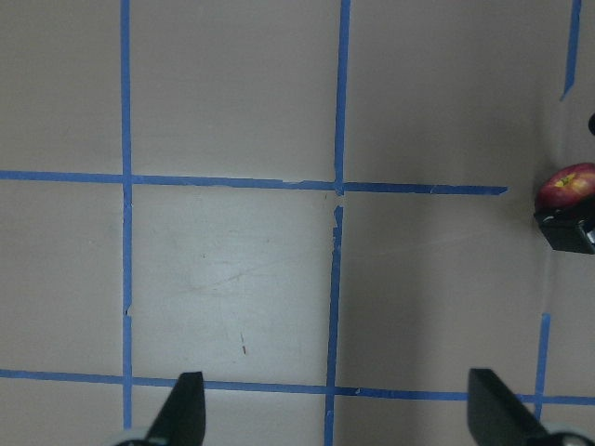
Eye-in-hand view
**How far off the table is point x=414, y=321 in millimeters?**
About 0 mm

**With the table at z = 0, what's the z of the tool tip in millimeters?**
About 329 mm

